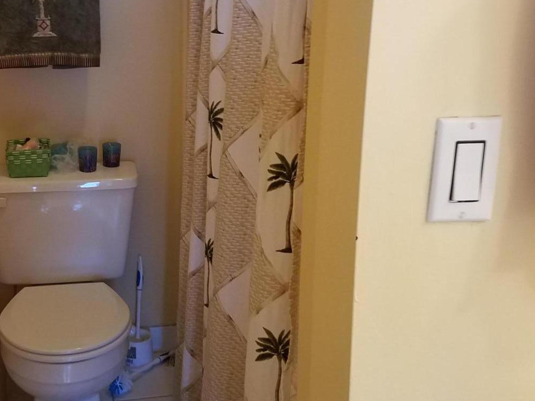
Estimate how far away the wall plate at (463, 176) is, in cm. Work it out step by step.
Edge pixels: (469, 117), (459, 222)
True span ≈ 11.1 cm
Span in pixels = √((469 - 459)² + (222 - 117)²) = 105 px
Focal length ≈ 800 px
Depth = focal length · true span / span in pixels = 800 · 11.1 / 105 = 84.6 cm
